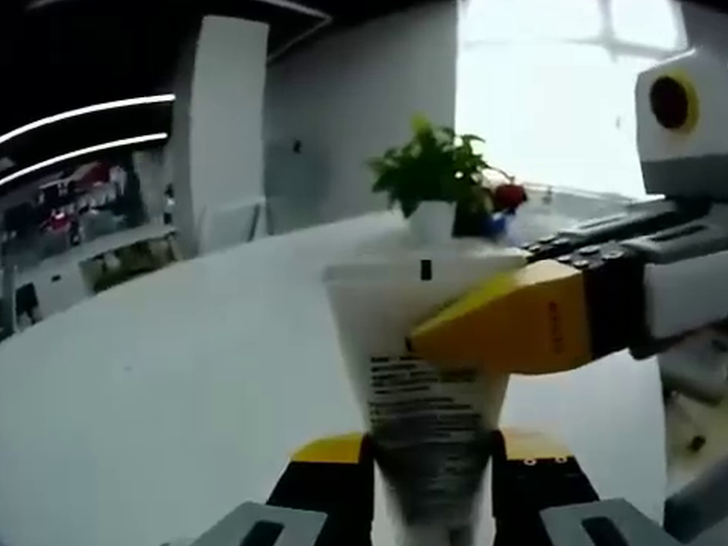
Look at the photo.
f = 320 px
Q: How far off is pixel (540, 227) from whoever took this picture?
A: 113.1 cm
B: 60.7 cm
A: B
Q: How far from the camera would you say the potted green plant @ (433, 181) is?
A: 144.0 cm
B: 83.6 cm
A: B
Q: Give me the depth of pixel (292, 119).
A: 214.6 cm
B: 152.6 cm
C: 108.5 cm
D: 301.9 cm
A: D
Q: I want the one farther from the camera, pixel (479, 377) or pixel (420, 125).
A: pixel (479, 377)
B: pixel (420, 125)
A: B
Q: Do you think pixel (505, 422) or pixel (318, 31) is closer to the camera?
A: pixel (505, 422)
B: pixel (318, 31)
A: A
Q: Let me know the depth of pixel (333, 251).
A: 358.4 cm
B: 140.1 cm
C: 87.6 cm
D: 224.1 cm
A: C
